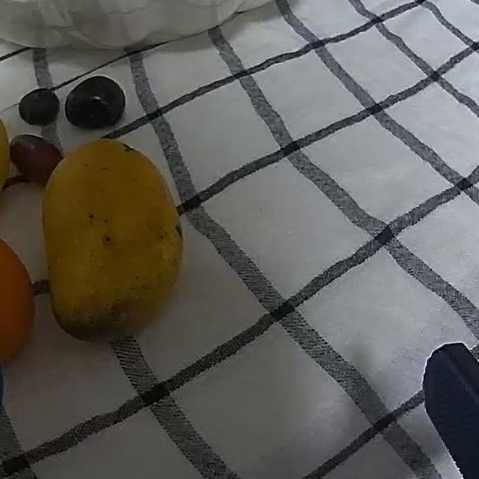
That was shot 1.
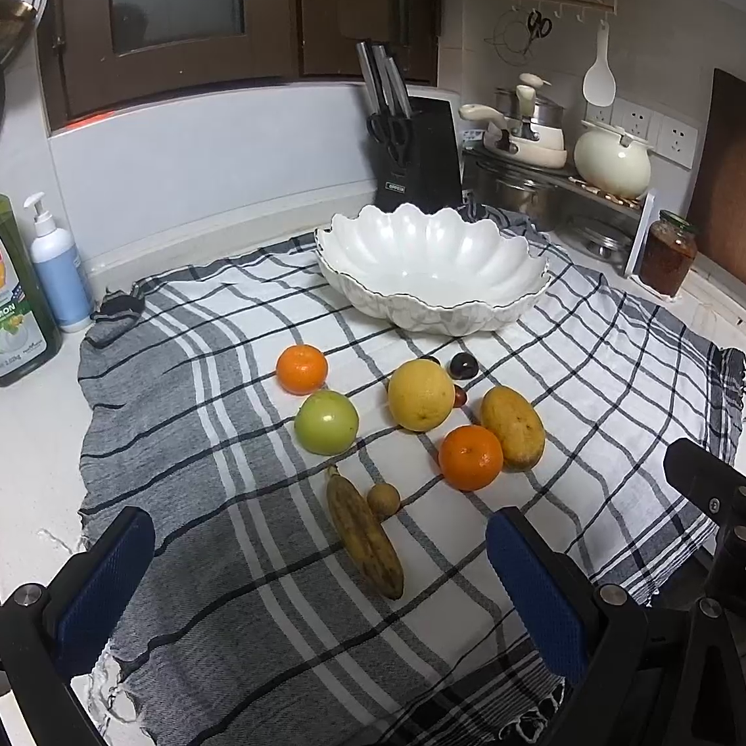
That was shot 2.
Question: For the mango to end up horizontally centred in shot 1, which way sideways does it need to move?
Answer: Right.

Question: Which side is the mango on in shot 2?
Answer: Right.

